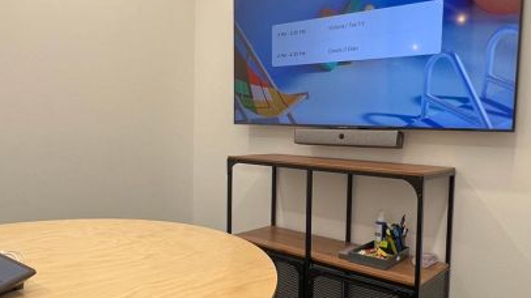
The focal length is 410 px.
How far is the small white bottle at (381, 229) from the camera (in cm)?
202.0
